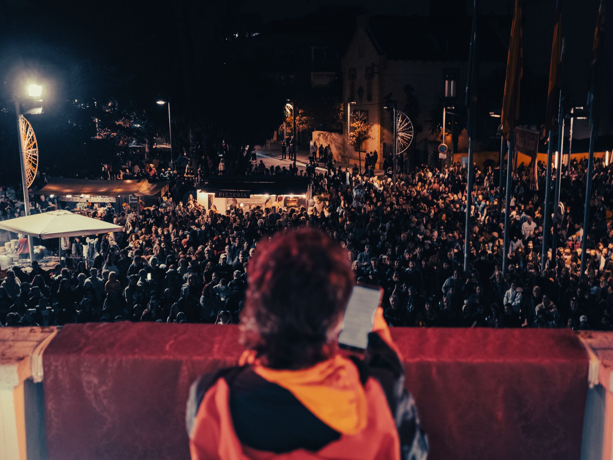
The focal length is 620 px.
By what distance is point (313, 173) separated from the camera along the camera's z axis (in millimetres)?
31002

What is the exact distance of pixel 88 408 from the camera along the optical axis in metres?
2.47

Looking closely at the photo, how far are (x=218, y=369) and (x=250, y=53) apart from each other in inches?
2116

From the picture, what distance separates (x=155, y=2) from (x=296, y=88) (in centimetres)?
1634

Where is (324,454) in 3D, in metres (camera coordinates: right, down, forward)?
(0.05, 0.60, 1.67)

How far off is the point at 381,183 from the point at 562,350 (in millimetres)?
24681

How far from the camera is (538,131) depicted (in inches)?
542

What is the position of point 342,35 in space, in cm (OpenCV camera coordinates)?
(304, -1628, 5208)

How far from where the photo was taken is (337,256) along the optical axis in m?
1.67

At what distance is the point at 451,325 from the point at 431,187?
1464 cm

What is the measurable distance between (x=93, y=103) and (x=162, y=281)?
20.4 meters

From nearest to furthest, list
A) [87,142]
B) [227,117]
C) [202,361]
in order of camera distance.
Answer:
[202,361] < [87,142] < [227,117]

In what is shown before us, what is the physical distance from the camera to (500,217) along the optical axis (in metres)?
17.3

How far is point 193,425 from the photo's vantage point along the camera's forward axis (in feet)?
5.76

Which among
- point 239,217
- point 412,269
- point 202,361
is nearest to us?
point 202,361

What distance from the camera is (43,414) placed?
2603mm

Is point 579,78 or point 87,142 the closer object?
point 87,142

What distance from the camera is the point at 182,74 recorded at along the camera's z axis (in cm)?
3421

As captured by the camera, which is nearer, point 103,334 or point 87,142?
point 103,334

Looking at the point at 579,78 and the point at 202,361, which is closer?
the point at 202,361

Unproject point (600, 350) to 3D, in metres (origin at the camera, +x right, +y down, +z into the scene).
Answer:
(1.16, 0.47, 2.44)

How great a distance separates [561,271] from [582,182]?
35.9 ft

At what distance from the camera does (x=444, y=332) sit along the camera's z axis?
2.54 meters
